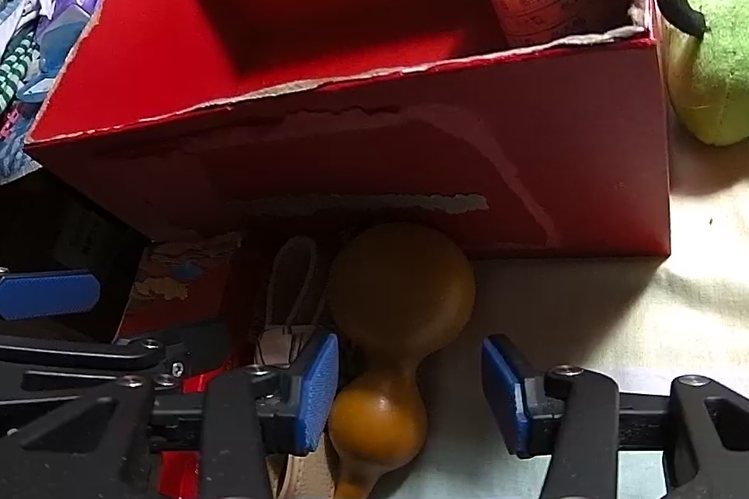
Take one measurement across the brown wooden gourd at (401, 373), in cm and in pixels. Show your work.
Physical span ≈ 9.5 cm
Opposite edges: (400, 223), (402, 465)
Span in the image = √((402 − 400)² + (465 − 223)²) = 242 px
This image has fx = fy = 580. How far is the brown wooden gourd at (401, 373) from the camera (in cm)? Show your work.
Depth = focal length × physical span ÷ span in the image = 580 × 9.5 ÷ 242 = 22.8 cm
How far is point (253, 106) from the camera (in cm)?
17.9
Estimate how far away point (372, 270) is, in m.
0.218
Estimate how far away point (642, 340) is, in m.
0.214
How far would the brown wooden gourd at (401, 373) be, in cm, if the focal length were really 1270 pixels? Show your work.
Depth = focal length × physical span ÷ span in the image = 1270 × 9.5 ÷ 242 = 49.9 cm
